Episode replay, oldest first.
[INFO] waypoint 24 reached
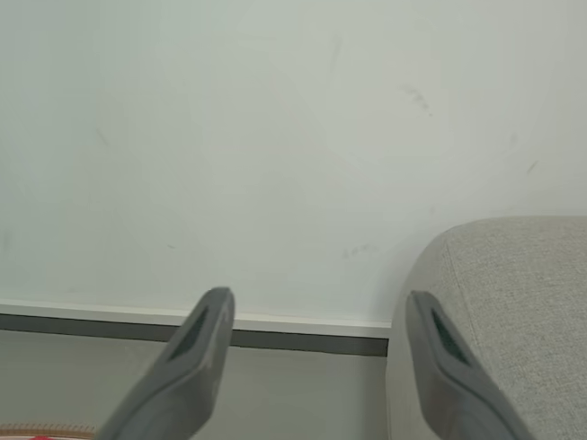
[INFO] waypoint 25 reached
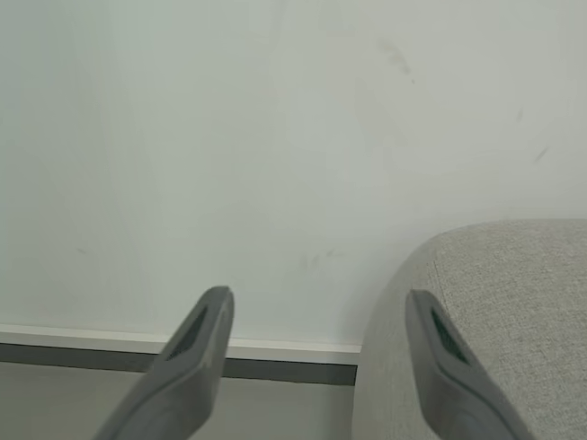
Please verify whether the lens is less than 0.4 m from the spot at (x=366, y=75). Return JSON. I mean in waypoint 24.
{"estimate": false}
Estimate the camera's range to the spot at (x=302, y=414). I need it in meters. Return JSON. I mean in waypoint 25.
{"estimate_m": 0.564}
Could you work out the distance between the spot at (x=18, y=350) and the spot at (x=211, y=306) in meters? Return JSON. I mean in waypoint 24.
{"estimate_m": 0.856}
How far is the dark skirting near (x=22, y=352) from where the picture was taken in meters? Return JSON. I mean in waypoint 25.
{"estimate_m": 0.635}
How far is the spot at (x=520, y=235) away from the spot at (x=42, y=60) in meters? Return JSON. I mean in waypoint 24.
{"estimate_m": 0.616}
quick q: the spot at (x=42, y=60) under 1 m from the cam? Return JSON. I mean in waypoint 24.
{"estimate": true}
